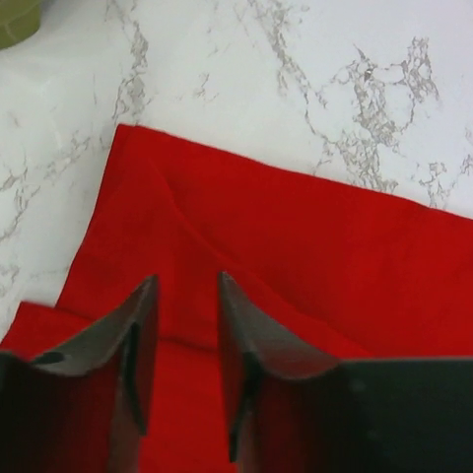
**Question:** How far left/right must the TCP travel to sit in line with the red cloth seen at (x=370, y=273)?
**Answer:** Right: 109 millimetres

**Question:** What distance is the red cloth from the camera at?
**Answer:** Roughly 230 millimetres

